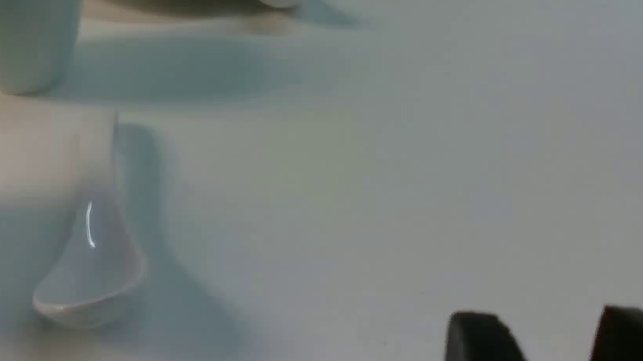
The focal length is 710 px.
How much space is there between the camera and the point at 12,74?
35.0 cm

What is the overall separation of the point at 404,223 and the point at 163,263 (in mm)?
108

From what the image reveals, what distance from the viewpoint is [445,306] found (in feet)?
0.95

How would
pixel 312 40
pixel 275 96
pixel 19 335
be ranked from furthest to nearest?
1. pixel 312 40
2. pixel 275 96
3. pixel 19 335

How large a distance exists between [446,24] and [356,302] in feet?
0.77

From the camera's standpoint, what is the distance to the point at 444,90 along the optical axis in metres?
0.40

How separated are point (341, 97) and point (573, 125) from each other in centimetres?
12.5

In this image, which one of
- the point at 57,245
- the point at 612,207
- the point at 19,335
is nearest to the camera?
the point at 19,335

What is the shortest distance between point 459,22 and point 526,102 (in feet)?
0.29

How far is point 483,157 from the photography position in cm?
36.1

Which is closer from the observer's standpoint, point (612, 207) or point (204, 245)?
point (204, 245)

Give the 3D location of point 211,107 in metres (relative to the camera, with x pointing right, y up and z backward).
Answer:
(-0.058, 0.039, -0.371)

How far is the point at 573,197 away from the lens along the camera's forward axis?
0.34 metres

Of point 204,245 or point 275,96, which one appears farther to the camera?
point 275,96

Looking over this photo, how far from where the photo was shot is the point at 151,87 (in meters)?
0.38

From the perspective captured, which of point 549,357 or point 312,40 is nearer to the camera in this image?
point 549,357

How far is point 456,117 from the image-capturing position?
0.39m

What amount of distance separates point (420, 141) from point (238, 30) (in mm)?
140

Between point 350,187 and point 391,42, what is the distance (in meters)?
0.14

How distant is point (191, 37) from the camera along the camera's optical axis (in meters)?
0.42

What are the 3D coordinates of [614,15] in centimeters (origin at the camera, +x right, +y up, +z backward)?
(19.5, 11.0, -48.4)

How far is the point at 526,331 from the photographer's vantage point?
0.28 m

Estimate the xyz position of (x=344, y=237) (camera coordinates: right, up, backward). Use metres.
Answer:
(0.010, -0.025, -0.312)
